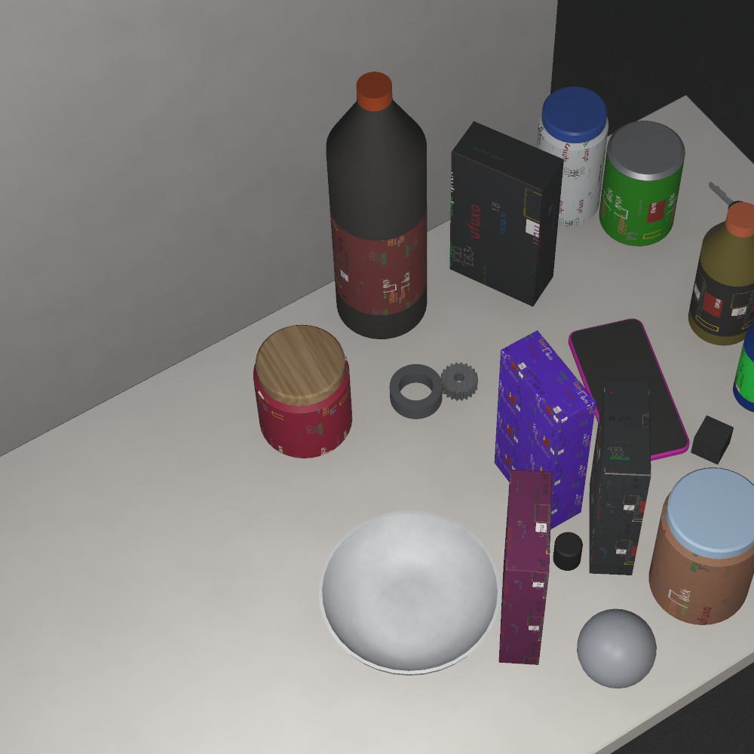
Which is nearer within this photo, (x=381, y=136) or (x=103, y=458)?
(x=381, y=136)

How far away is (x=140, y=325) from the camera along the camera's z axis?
2.17 m

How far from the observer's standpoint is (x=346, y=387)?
170.3cm

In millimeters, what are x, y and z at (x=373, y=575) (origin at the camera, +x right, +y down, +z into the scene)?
(-3, 175, 1681)

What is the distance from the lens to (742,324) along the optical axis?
1.79m

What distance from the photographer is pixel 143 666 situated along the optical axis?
5.402 ft

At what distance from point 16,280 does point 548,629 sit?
69.6 cm

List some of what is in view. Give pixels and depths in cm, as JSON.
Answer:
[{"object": "jar", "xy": [705, 547], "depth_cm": 154.7}, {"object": "block", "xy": [712, 439], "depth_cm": 172.7}]

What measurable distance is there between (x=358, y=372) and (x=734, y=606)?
1.374 ft

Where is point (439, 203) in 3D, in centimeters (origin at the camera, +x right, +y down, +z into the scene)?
(7.6, -21.2, 233.5)

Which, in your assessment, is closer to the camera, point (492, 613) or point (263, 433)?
point (492, 613)

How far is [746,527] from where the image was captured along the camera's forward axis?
155.6cm

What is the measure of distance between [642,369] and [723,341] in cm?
8.5

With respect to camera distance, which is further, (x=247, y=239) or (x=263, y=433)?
(x=247, y=239)

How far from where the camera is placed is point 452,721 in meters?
1.61

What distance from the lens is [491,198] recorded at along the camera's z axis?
1.75 metres

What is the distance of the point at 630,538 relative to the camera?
1.63 m

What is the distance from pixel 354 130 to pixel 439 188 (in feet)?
2.29
